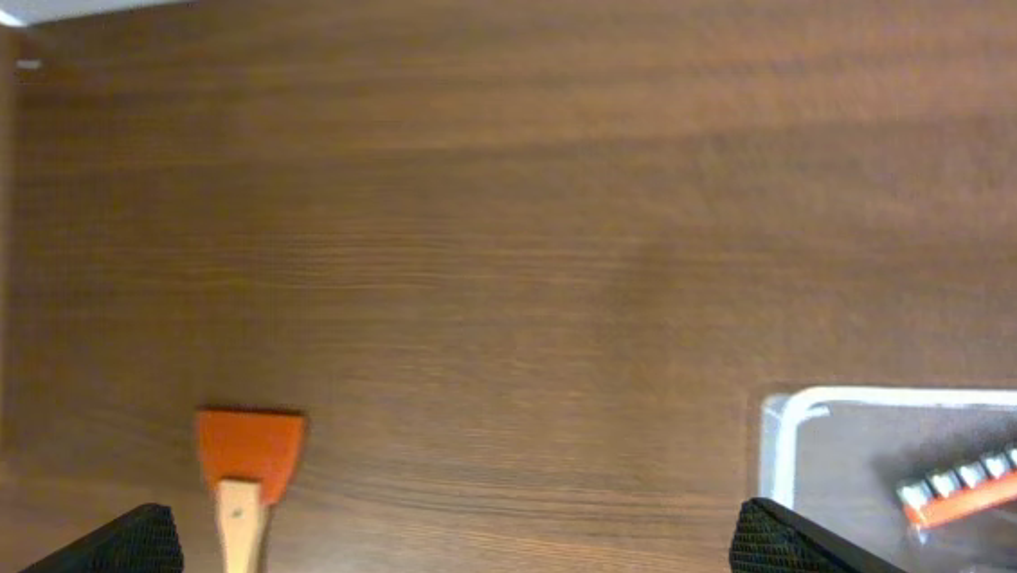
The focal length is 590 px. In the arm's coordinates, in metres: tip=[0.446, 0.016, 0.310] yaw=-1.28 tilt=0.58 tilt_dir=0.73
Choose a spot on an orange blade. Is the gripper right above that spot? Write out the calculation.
Orange blade: at (249, 440)
Going straight down, the gripper lands at: (583, 403)
Error right in the image: about -0.260 m
Error up in the image: about -0.036 m
Image right, in the arm's axes = (cos(yaw), sin(yaw)) = (cos(-1.28), sin(-1.28)) = (0.287, -0.958)
Image up, in the arm's axes = (-sin(yaw), cos(yaw)) = (0.958, 0.287)
Move = error right * image right + error up * image up = -0.260 * (0.287, -0.958) + (-0.036) * (0.958, 0.287) = (-0.109, 0.239) m
Goal = tip + move = (0.446, 0.016) + (-0.109, 0.239) = (0.337, 0.255) m
Distance to move = sqrt((-0.109)^2 + 0.239^2) = 0.263 m
Lined up (within 0.02 m)? 0.263 >= 0.02, so no
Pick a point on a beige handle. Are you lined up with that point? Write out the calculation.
Beige handle: at (240, 514)
Going straight down, the gripper lands at: (583, 403)
Error right in the image: about -0.262 m
Error up in the image: about -0.093 m
Image right, in the arm's axes = (cos(yaw), sin(yaw)) = (cos(-1.28), sin(-1.28)) = (0.287, -0.958)
Image up, in the arm's axes = (-sin(yaw), cos(yaw)) = (0.958, 0.287)
Move = error right * image right + error up * image up = -0.262 * (0.287, -0.958) + (-0.093) * (0.958, 0.287) = (-0.164, 0.224) m
Goal = tip + move = (0.446, 0.016) + (-0.164, 0.224) = (0.282, 0.240) m
Distance to move = sqrt((-0.164)^2 + 0.224^2) = 0.278 m
Lined up (within 0.02 m)? 0.278 >= 0.02, so no
